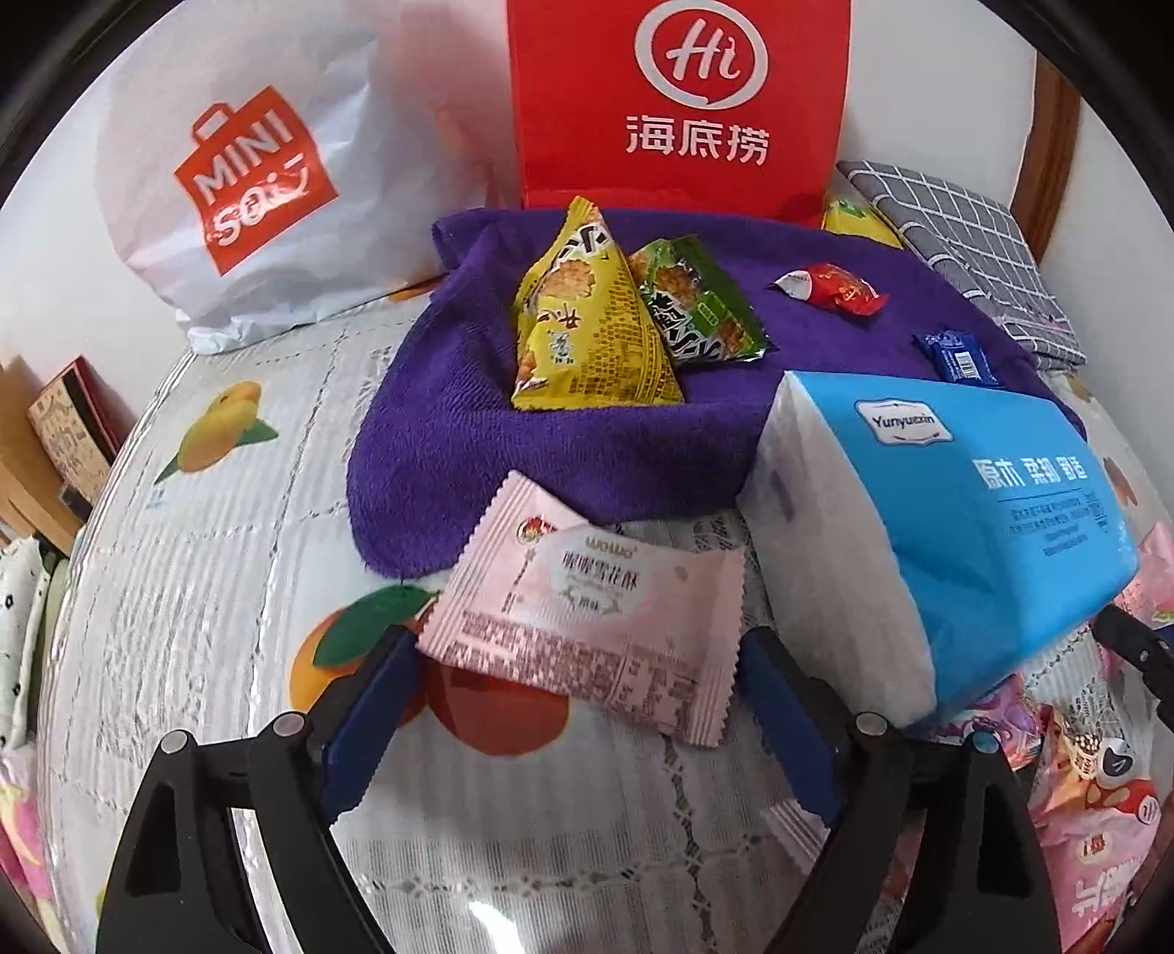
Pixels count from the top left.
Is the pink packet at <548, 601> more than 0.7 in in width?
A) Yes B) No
A
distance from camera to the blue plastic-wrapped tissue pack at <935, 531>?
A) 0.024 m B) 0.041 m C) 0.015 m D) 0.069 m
D
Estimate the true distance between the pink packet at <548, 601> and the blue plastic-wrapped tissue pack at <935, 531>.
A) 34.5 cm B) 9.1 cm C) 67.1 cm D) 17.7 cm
B
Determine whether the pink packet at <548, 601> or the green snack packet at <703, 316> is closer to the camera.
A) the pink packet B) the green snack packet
A
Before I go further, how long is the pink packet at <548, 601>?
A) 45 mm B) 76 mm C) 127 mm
B
